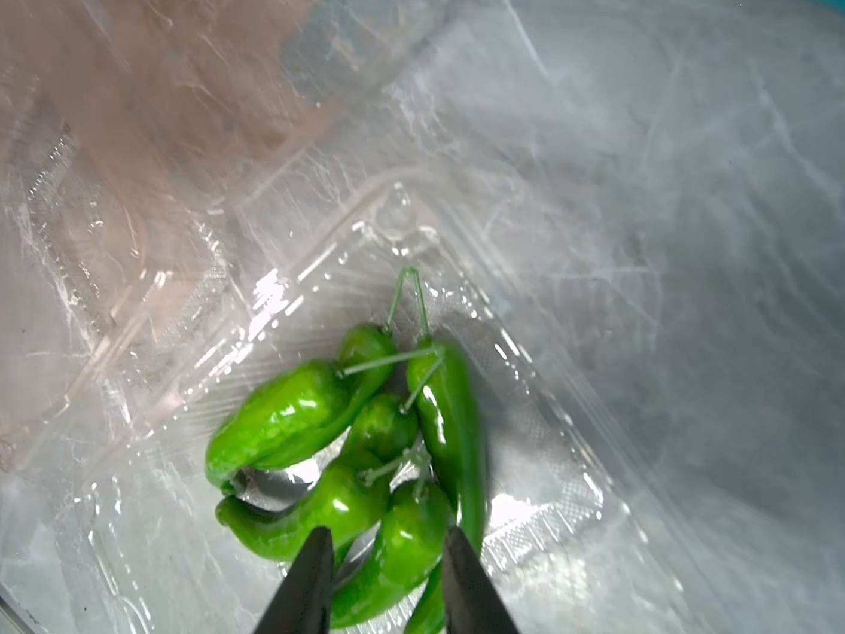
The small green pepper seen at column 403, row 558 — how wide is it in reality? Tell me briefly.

Looks like 1.9cm.

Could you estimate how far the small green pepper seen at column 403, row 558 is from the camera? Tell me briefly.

Depth: 13.0cm.

